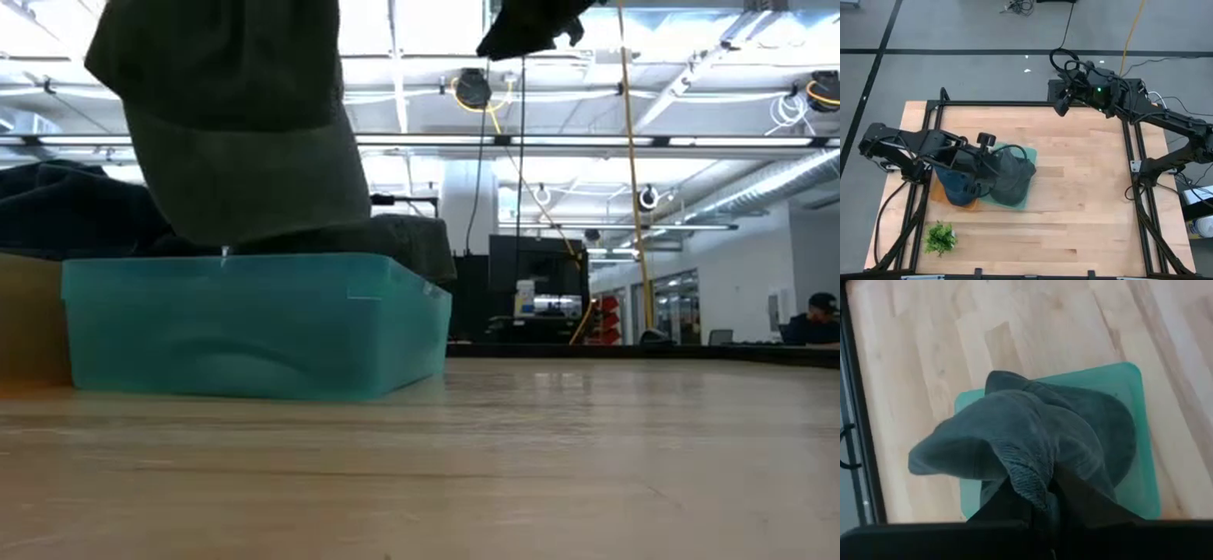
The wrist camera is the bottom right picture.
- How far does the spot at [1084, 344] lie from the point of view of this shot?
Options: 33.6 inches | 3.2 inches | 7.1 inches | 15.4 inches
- 15.4 inches
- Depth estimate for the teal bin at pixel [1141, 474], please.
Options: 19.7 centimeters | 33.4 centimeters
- 33.4 centimeters
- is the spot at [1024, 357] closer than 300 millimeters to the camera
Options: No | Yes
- No
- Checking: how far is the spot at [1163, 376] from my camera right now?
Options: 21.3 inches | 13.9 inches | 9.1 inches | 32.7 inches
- 13.9 inches
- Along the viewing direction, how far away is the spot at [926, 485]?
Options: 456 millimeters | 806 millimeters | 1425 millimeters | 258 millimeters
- 456 millimeters
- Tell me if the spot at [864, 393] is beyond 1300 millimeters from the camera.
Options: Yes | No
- No
